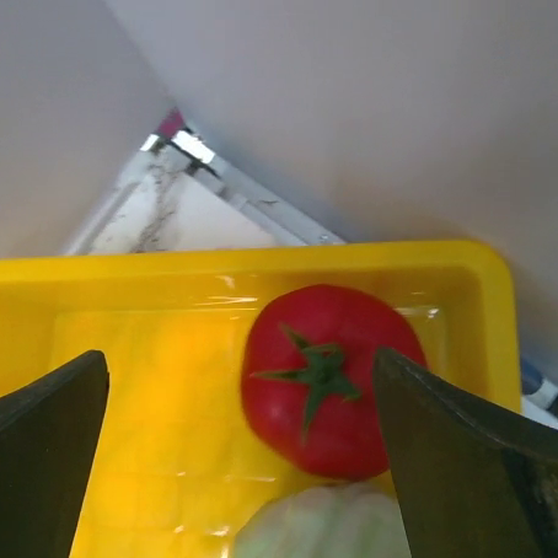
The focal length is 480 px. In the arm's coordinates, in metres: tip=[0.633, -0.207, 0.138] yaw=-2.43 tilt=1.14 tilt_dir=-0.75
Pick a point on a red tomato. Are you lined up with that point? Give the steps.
Red tomato: pixel (307, 396)
Spot straight below the gripper: (267, 374)
Error right in the image: about 0.015 m
Error up in the image: about -0.009 m
Image right, in the arm's axes = (cos(yaw), sin(yaw)) = (cos(-2.43), sin(-2.43)) = (-0.757, -0.653)
Image up, in the arm's axes = (-sin(yaw), cos(yaw)) = (0.653, -0.757)
Move = error right * image right + error up * image up = 0.015 * (-0.757, -0.653) + (-0.009) * (0.653, -0.757) = (-0.017, -0.003) m
Goal = tip + move = (0.633, -0.207) + (-0.017, -0.003) = (0.616, -0.210) m
Length of the move = sqrt((-0.017)^2 + (-0.003)^2) = 0.017 m
Lined up (within 0.02 m)? 0.017 < 0.02, so yes
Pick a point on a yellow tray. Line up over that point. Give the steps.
Yellow tray: pixel (182, 473)
Spot straight below the gripper: (267, 374)
Error right in the image: about -0.061 m
Error up in the image: about -0.044 m
Image right, in the arm's axes = (cos(yaw), sin(yaw)) = (cos(-2.43), sin(-2.43)) = (-0.757, -0.653)
Image up, in the arm's axes = (-sin(yaw), cos(yaw)) = (0.653, -0.757)
Move = error right * image right + error up * image up = -0.061 * (-0.757, -0.653) + (-0.044) * (0.653, -0.757) = (0.017, 0.073) m
Goal = tip + move = (0.633, -0.207) + (0.017, 0.073) = (0.650, -0.134) m
Length of the move = sqrt(0.017^2 + 0.073^2) = 0.075 m
Already lined up (within 0.02 m)? 0.075 >= 0.02, so no
